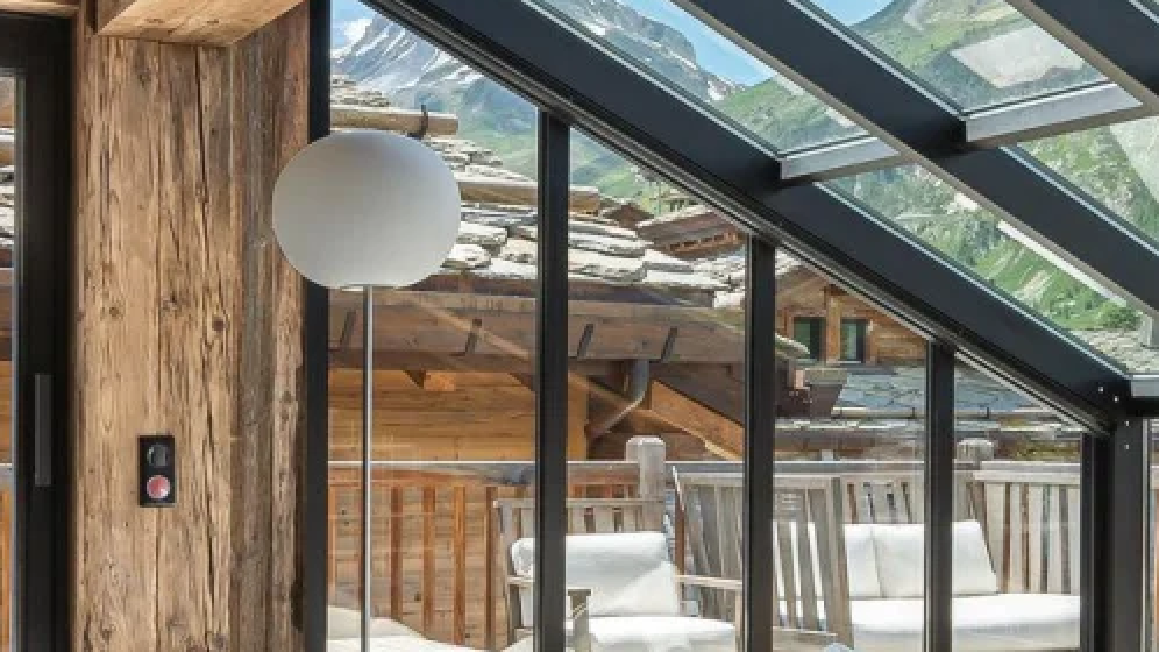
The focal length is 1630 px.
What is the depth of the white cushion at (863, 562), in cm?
548.4
